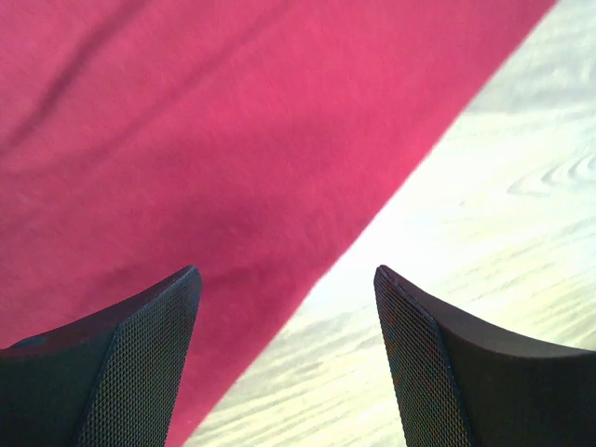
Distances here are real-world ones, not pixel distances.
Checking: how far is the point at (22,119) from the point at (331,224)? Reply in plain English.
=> Close to 15.8 centimetres.
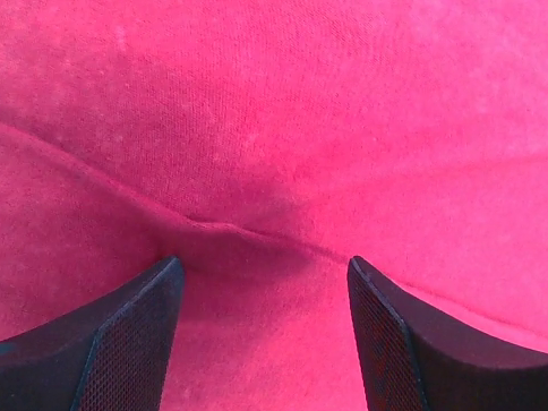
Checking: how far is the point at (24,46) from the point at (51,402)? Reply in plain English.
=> Close to 9.9 centimetres.
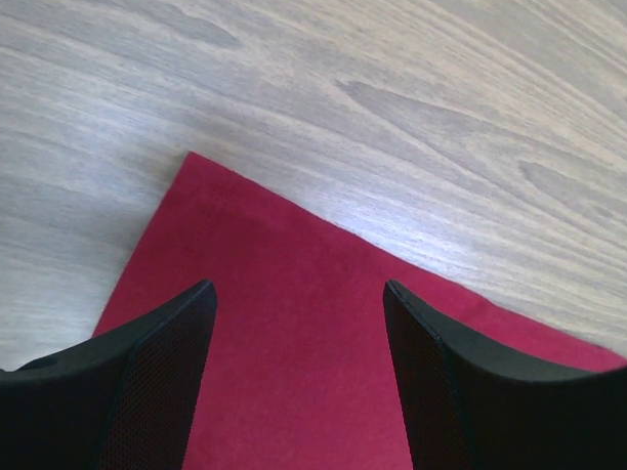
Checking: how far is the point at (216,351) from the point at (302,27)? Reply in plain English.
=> Close to 16.2 centimetres.
